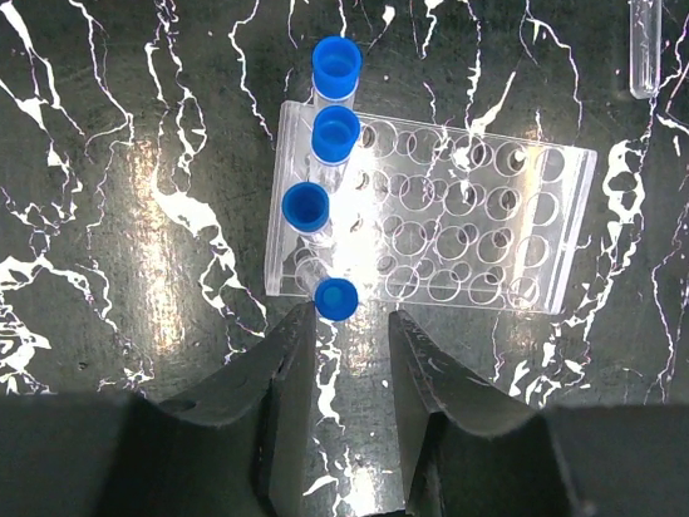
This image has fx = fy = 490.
Question: If I'm looking through this camera, how far away is the spot at column 6, row 55?
Answer: Along the camera's viewing axis, the spot at column 6, row 55 is 18.9 centimetres out.

Question: Of the two, the spot at column 49, row 127 and the loose blue-tipped tube at column 645, row 21, which one is farther back?
Answer: As for the spot at column 49, row 127 and the loose blue-tipped tube at column 645, row 21, the farther away is the loose blue-tipped tube at column 645, row 21.

Question: Depth of the spot at column 20, row 247 from the viewer?
Answer: In camera coordinates, the spot at column 20, row 247 has a depth of 20.7 centimetres.

Question: Tell me how far into the scene the spot at column 601, row 83 sits, measured from the camera.
Answer: The distance from the camera to the spot at column 601, row 83 is 23.2 centimetres.

Question: What distance is the spot at column 280, row 235 from the camera at?
Answer: In this image, the depth of the spot at column 280, row 235 is roughly 22.4 centimetres.

Question: Checking: how far is the spot at column 213, row 0 from my camera right now?
Answer: The scene depth at the spot at column 213, row 0 is 19.6 centimetres.

Question: If I'm looking through this camera, how far away is the spot at column 28, row 197?
Answer: Looking through the camera, the spot at column 28, row 197 is about 20.3 centimetres away.

